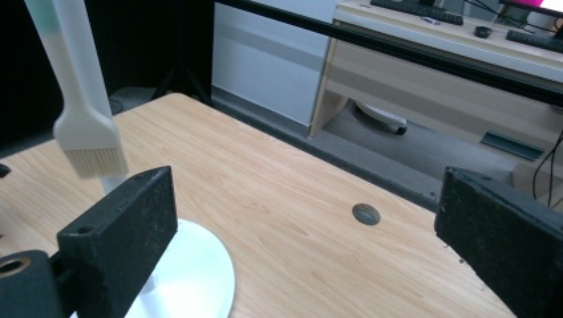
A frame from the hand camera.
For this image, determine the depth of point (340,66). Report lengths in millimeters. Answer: 1451
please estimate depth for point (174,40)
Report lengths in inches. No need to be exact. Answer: 54
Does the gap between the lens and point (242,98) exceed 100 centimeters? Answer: Yes
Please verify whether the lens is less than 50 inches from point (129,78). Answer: No
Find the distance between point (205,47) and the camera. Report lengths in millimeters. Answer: 1469
